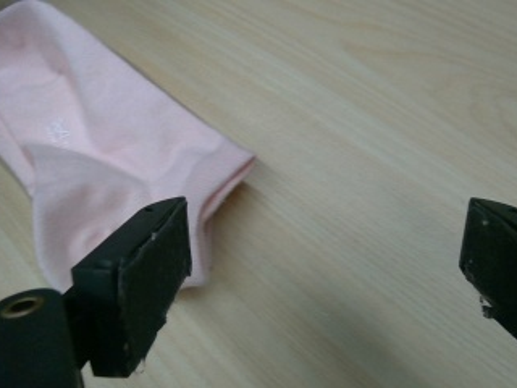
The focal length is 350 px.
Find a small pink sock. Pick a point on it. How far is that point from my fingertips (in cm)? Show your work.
Where the fingertips would meet: pixel (322, 214), depth ≈ 11.2 cm
Small pink sock: pixel (105, 149), depth ≈ 18.1 cm
Forward = object depth - fingertip depth = 18.1 - 11.2 = 6.9 cm
Right of the fingertips ≈ -10.7 cm
Down from the fingertips ≈ -2.9 cm
Straight-line distance = √(forward² + right² + down²) = √(6.9² + (-10.7)² + (-2.9)²) = 13.1 cm
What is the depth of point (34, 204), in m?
0.163
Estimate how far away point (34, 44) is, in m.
0.205
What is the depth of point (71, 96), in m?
0.193
